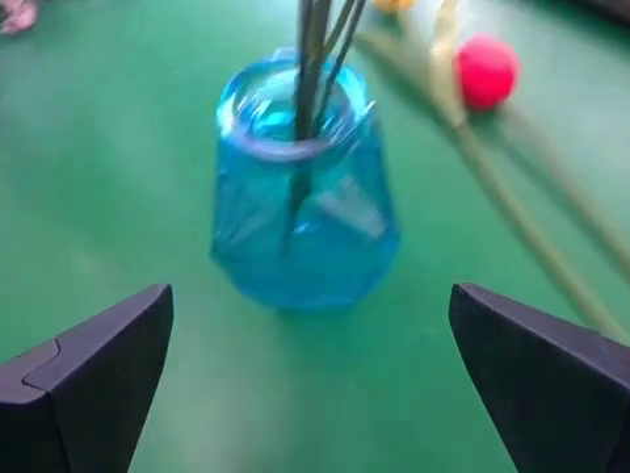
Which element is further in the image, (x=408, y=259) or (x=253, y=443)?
(x=408, y=259)

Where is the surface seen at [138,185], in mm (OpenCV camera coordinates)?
(-120, -34, 279)

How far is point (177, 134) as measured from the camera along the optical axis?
0.299 m

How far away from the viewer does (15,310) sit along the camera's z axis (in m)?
0.240

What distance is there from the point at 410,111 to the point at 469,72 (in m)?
0.043

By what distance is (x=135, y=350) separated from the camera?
0.266ft

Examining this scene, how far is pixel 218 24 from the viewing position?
1.164 ft

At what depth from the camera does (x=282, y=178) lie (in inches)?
5.15

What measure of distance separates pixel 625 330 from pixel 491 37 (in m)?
0.223

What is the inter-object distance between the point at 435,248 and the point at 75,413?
0.215 m

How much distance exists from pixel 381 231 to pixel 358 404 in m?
0.102

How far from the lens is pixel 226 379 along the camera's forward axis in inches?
8.58

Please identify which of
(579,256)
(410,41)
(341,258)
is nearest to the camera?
(341,258)

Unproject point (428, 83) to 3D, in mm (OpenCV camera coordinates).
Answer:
(77, -104, 294)

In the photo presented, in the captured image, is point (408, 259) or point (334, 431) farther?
point (408, 259)

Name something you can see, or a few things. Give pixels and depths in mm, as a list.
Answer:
- blue vase (303, 197): 140 mm

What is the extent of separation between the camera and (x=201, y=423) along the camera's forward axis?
20.8 cm

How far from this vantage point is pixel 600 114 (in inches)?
11.33
